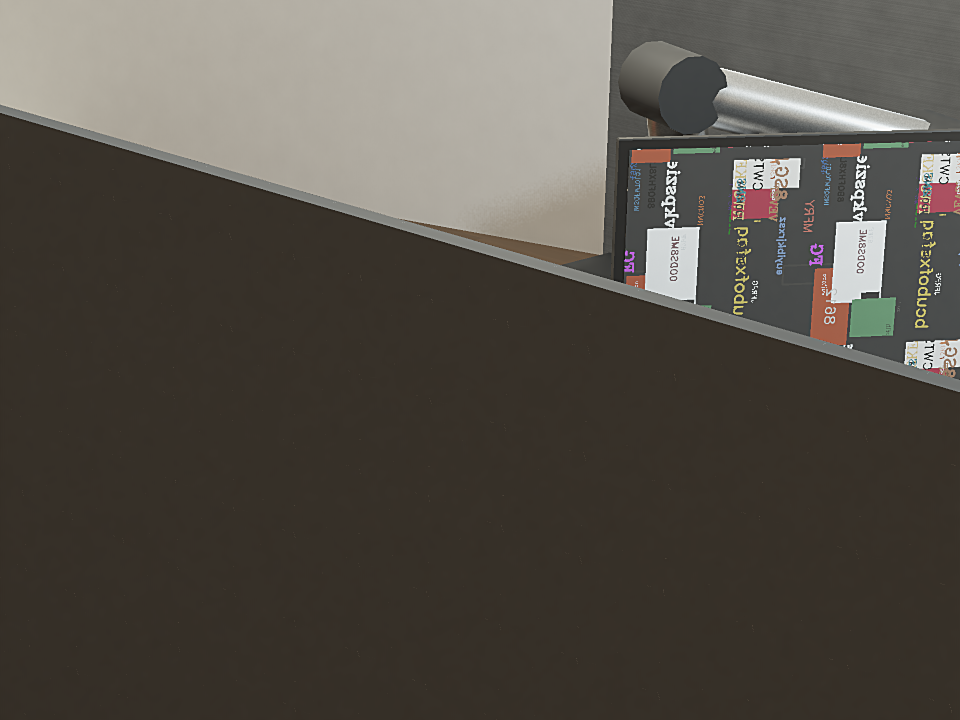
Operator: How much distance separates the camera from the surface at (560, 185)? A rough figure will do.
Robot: 6.3 metres
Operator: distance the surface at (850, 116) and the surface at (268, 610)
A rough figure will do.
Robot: 0.8 metres
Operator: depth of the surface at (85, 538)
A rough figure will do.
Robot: 2.1 metres
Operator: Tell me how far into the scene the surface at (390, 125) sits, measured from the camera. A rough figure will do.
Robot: 6.5 metres
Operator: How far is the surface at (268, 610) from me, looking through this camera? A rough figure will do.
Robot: 2.0 metres
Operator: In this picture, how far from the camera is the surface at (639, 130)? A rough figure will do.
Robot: 3.1 metres
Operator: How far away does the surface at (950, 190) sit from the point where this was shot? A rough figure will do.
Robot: 2.0 metres
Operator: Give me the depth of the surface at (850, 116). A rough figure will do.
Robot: 2.2 metres
